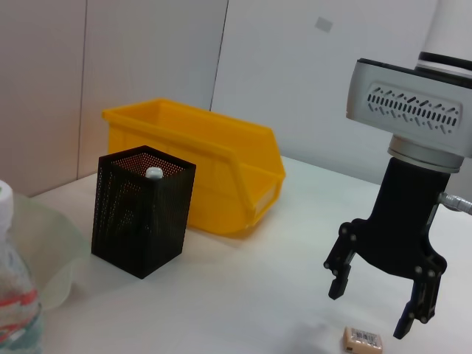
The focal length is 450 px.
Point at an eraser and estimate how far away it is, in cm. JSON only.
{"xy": [362, 341], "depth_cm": 40.7}
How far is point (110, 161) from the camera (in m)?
0.46
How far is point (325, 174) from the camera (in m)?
0.87
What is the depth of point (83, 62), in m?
0.58
